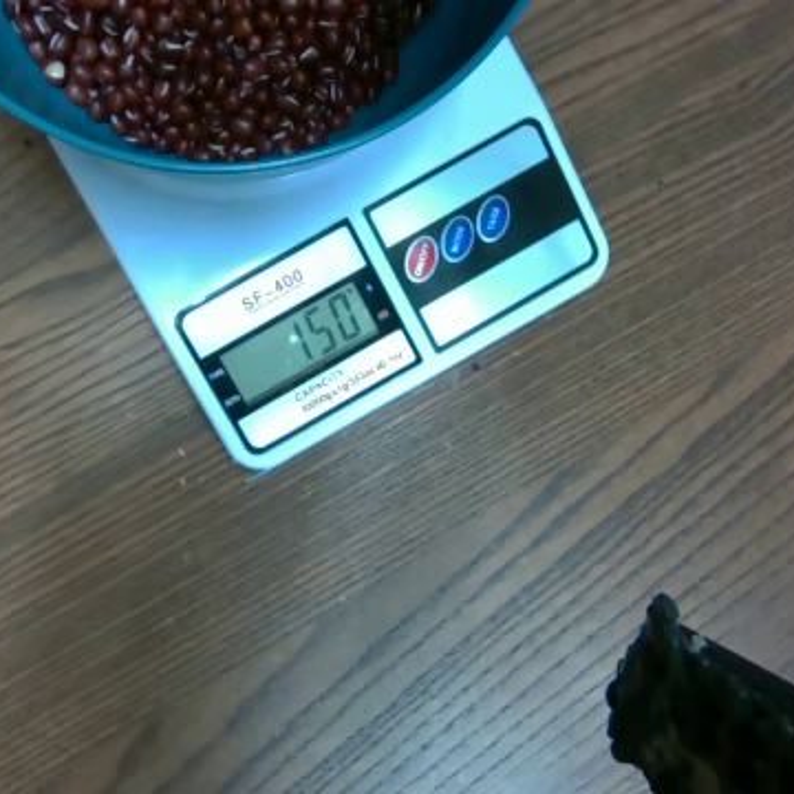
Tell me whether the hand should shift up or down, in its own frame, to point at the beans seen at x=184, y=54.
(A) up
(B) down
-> A
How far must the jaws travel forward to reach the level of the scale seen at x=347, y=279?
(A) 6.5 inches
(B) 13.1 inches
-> A
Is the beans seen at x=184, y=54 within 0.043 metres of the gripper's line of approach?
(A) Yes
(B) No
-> B
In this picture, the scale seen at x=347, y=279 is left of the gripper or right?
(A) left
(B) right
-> B
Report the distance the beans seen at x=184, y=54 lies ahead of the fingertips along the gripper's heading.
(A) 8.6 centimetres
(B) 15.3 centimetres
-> B
